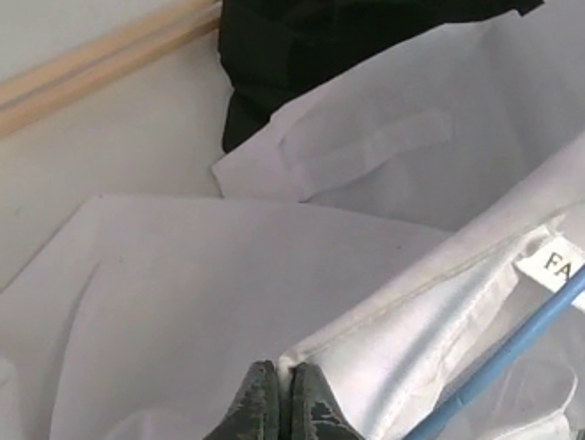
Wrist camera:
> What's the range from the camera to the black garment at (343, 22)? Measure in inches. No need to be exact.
21
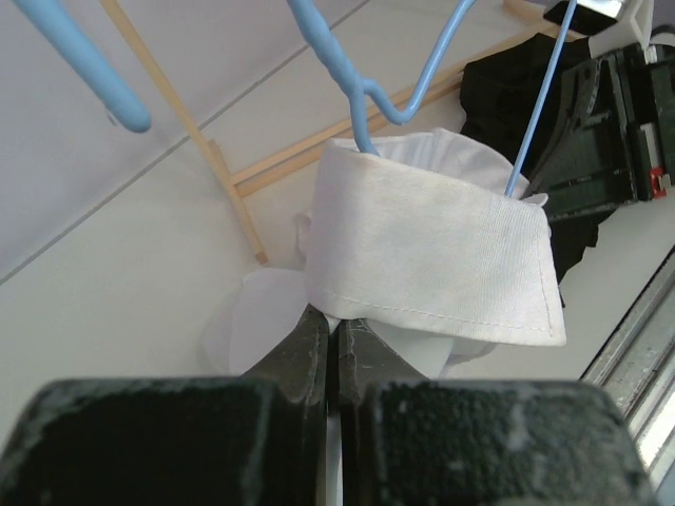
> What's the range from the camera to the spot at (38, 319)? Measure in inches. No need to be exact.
24
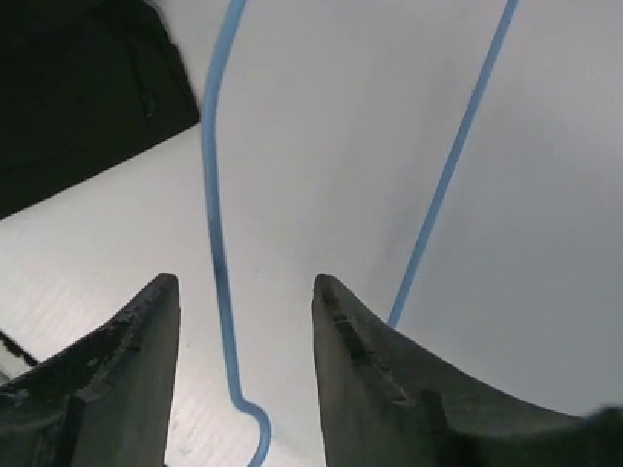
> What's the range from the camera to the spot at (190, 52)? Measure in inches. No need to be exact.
11
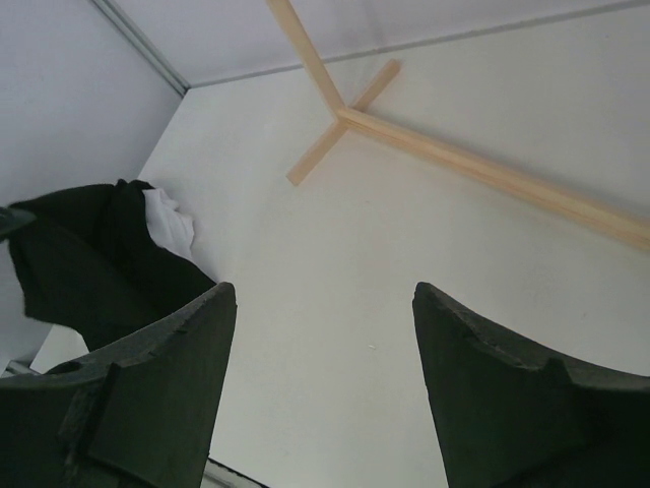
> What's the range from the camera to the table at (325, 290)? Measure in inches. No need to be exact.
21
